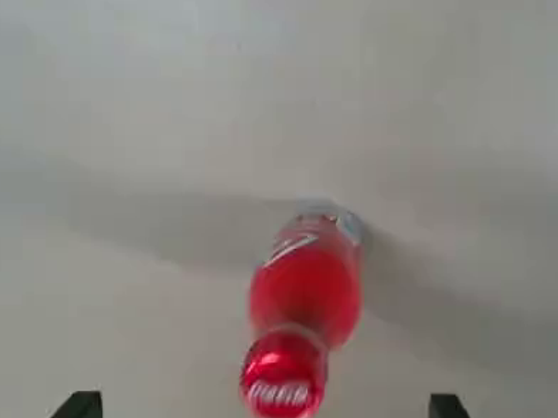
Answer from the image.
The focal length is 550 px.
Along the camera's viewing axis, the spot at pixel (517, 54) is 325 millimeters out.
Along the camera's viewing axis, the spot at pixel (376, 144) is 348 millimeters out.
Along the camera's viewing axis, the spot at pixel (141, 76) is 360 millimeters out.
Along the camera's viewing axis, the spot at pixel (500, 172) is 341 millimeters out.
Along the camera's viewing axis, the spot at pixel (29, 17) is 362 millimeters out.
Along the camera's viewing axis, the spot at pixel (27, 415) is 430 millimeters out.
